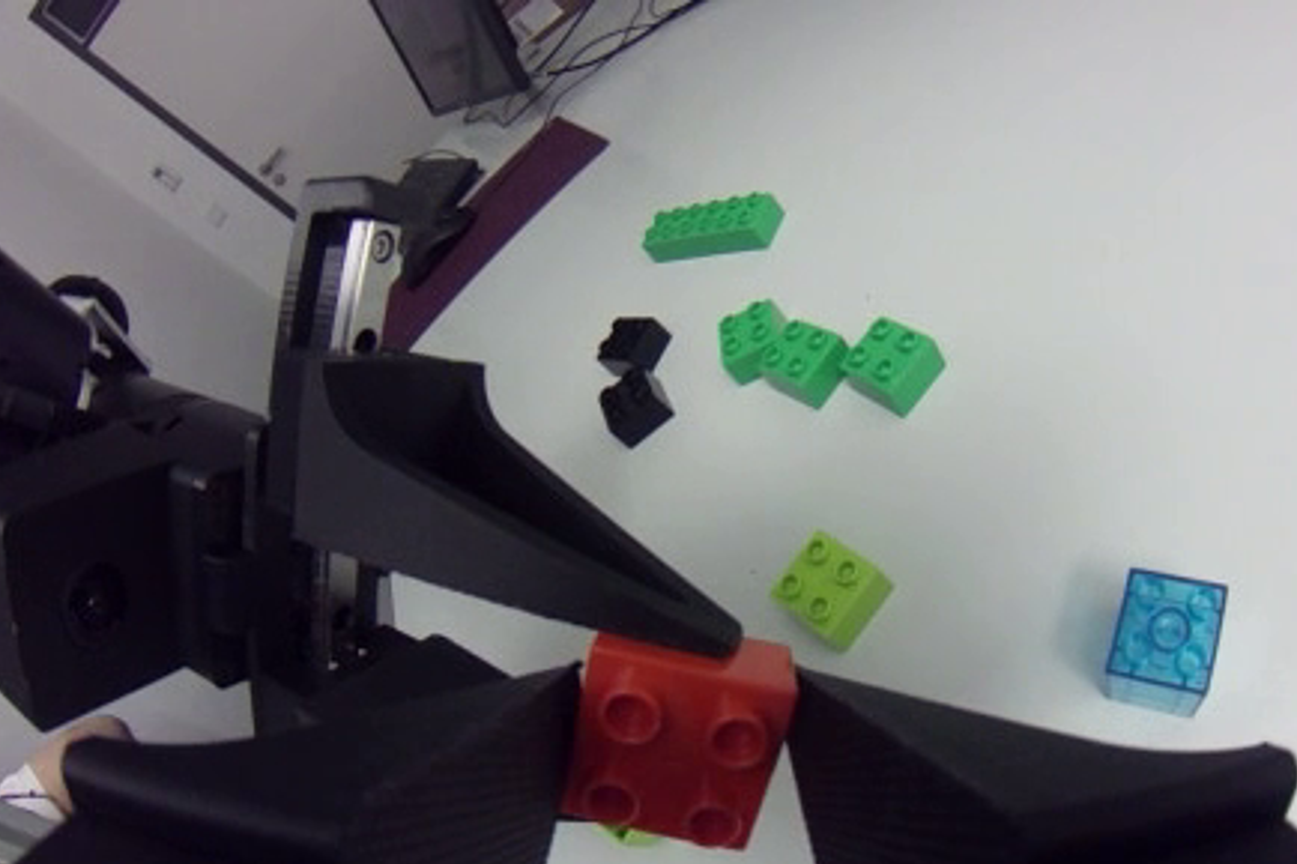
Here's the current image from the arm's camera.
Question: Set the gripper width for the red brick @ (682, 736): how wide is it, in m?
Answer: 0.031 m

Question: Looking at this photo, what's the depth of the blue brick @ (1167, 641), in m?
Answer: 0.146 m

